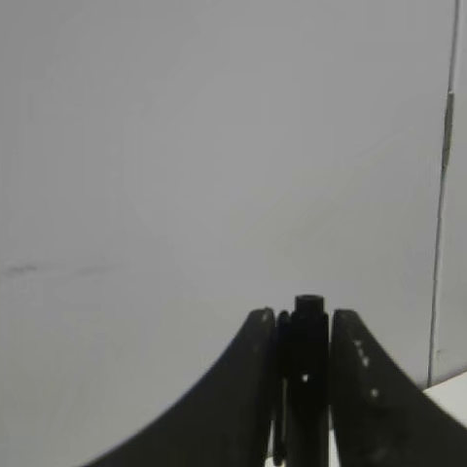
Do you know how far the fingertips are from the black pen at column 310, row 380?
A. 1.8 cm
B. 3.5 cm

A

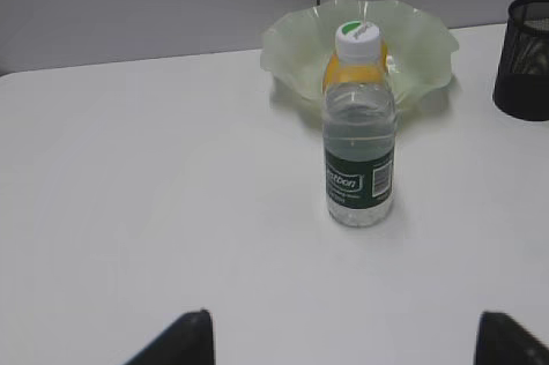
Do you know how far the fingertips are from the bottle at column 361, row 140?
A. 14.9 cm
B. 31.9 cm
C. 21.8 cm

B

